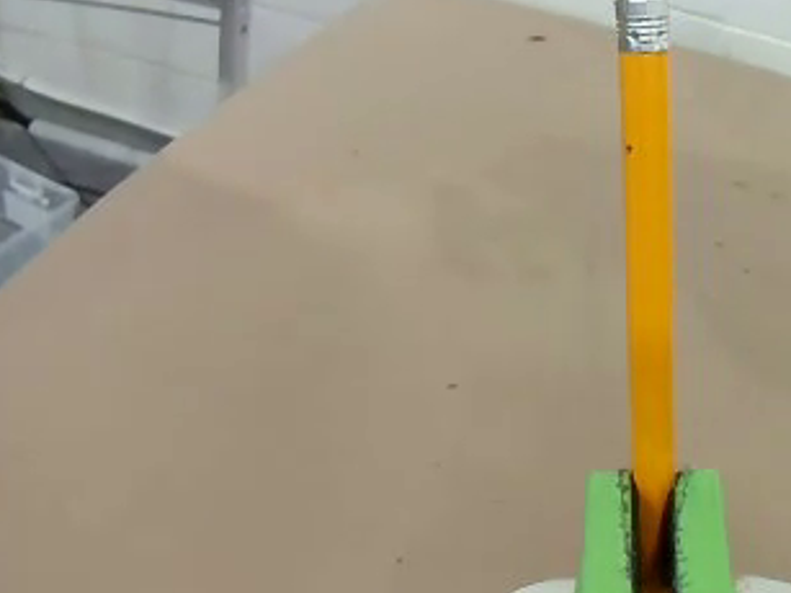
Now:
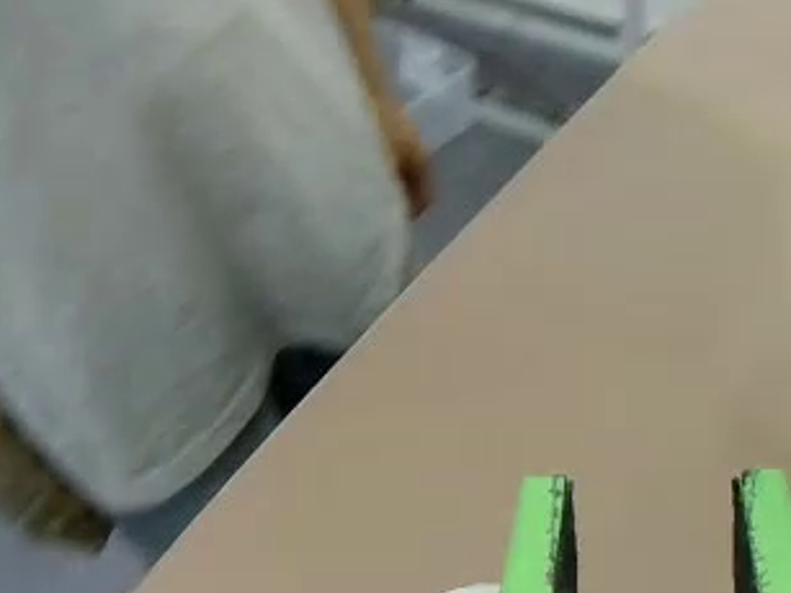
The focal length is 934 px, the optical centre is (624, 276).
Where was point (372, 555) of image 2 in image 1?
out of view
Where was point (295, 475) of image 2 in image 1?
out of view
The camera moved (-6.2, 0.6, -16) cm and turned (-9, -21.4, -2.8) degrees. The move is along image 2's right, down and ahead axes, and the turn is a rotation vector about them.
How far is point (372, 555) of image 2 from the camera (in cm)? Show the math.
Same point in image 1: out of view, so can't triangulate
Depth ≈ 39.0 cm
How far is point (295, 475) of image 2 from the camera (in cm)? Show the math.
Same point in image 1: out of view, so can't triangulate
Depth ≈ 41.7 cm
